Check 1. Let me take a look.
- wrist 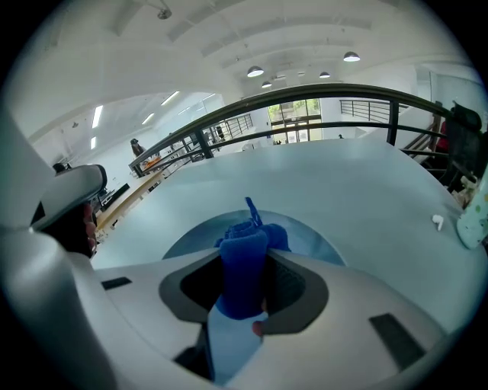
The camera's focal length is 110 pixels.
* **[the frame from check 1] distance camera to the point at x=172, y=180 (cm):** 58.3
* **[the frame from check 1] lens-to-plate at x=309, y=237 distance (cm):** 12.9
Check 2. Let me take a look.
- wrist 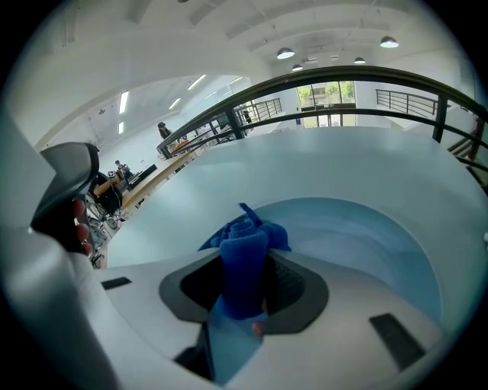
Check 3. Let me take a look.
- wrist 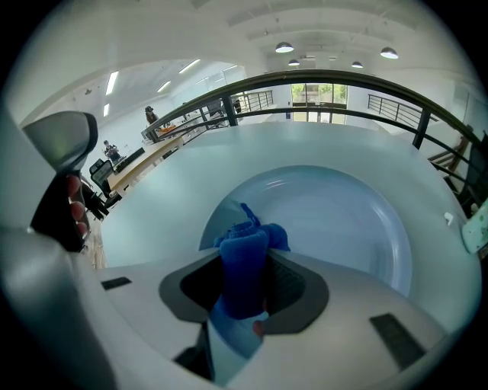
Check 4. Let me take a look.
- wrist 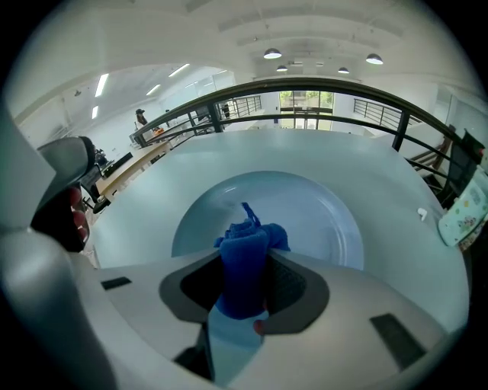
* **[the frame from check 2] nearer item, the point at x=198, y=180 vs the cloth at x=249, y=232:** cloth at x=249, y=232
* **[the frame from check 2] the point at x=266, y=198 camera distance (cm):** 20.1
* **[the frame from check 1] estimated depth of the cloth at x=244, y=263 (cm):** 7.9
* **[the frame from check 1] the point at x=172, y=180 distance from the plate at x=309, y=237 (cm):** 67.4
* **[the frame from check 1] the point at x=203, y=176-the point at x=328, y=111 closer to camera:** point at x=203, y=176
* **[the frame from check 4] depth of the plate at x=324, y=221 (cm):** 14.8
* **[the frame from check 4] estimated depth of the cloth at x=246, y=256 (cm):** 7.7
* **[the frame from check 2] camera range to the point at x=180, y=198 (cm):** 32.5
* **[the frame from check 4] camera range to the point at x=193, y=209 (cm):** 18.6
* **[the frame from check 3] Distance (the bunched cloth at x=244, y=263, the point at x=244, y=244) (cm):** 1.4
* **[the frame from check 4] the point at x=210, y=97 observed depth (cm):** 69.6
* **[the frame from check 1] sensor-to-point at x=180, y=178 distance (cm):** 55.3
